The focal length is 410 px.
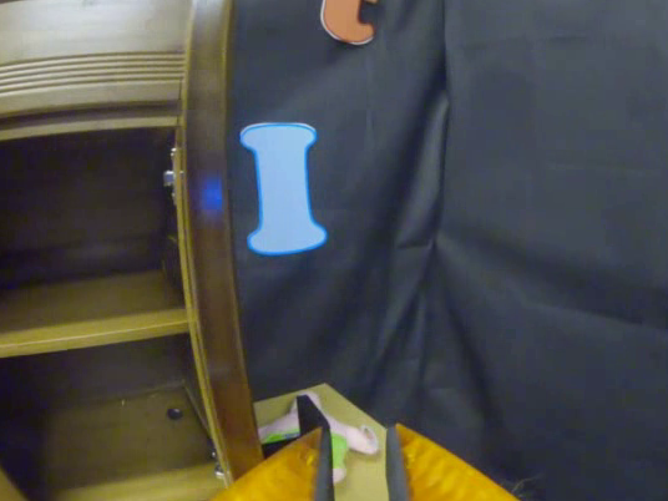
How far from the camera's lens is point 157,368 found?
69.7 cm

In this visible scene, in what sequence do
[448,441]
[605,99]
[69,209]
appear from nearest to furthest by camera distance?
[69,209], [605,99], [448,441]

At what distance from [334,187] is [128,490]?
0.774m

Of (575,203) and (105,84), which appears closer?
(105,84)

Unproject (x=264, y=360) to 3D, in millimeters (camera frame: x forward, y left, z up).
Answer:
(857, 157, -280)

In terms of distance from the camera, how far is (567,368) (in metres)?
0.793

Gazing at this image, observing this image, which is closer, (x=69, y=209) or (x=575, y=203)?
(x=69, y=209)

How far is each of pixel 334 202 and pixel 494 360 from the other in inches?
24.79

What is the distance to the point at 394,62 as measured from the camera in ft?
3.075

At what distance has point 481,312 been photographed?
0.995 meters

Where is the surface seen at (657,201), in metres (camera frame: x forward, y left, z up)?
(0.598, -0.640, 0.122)

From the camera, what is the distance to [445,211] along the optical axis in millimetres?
1076

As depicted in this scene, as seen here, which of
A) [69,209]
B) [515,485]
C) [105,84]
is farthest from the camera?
[515,485]

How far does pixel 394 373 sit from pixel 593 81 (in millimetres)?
1042

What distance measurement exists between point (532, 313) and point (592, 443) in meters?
0.421

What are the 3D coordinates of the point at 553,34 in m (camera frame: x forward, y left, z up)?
(0.724, -0.520, 0.604)

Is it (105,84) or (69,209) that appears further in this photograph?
(69,209)

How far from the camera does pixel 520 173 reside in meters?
0.867

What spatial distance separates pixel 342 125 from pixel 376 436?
0.753m

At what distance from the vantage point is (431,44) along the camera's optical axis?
3.193 ft

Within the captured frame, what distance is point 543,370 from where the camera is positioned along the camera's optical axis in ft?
2.772

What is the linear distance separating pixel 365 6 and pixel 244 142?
557 millimetres

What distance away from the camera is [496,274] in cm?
95.1
